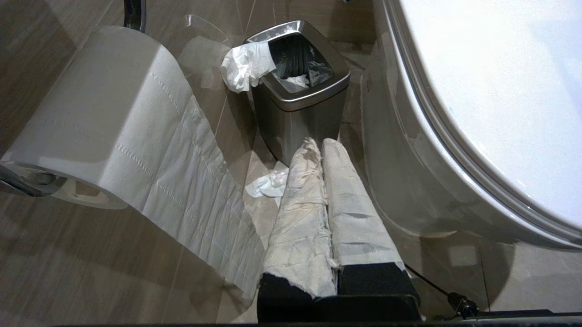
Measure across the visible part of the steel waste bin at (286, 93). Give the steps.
Actual span: about 21.8 cm
Endpoints: (253, 99), (349, 83)
Apparent span = sqrt((349 - 253)^2 + (99 - 83)^2) = 97 px
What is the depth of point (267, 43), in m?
0.660
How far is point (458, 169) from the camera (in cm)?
35.2
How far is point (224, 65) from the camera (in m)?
0.560
